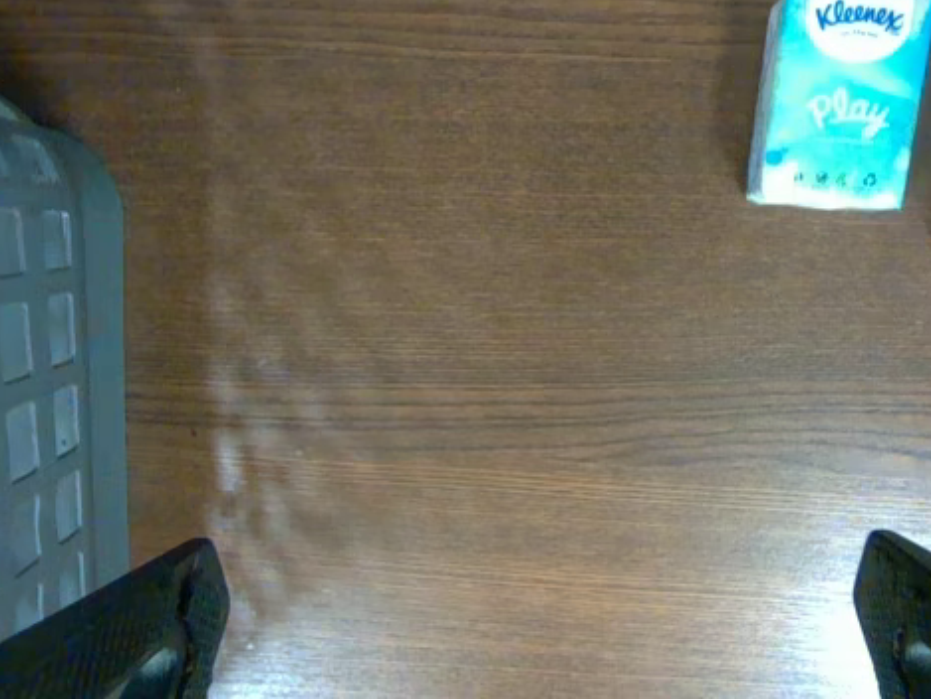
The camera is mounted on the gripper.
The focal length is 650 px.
forward distance from the fingertips along the approach axis to the Kleenex tissue pack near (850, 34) ... 0.180 m
alignment offset from the gripper axis to the Kleenex tissue pack ... 0.108 m right; 0.071 m up
